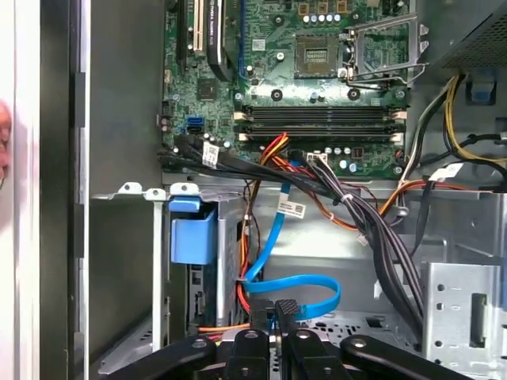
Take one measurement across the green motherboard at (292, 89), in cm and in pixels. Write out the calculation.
Real size ≈ 24.2 cm
Opposite edges: (164, 89), (406, 89)
Size in the image = 406 - 164 = 242 px
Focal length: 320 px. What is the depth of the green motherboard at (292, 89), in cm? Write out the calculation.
Depth = focal length × real size / size in the image = 320 × 24.2 / 242 = 32.0 cm
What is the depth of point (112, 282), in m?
0.228
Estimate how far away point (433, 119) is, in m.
0.299
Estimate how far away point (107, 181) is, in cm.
21.1
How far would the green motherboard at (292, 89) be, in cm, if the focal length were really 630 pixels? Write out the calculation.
Depth = focal length × real size / size in the image = 630 × 24.2 / 242 = 63.0 cm
